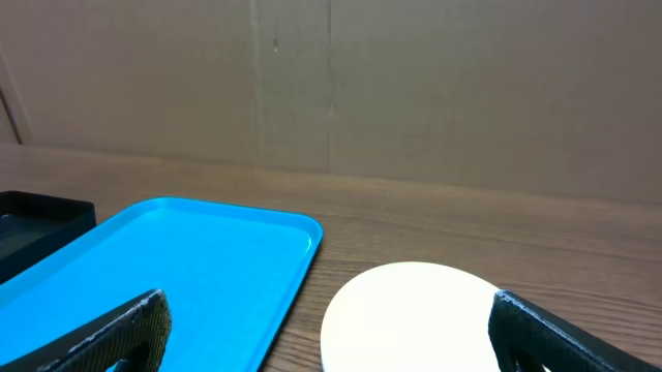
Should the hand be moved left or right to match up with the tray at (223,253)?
The answer is left.
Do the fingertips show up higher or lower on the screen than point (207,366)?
In the photo, the fingertips appear higher than point (207,366).
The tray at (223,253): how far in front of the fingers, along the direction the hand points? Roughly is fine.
I'd say 27 centimetres.
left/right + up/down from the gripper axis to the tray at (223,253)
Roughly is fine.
You'd move 13 centimetres to the left and 18 centimetres down.
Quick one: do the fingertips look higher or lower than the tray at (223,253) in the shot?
In the shot, the fingertips appear lower than the tray at (223,253).
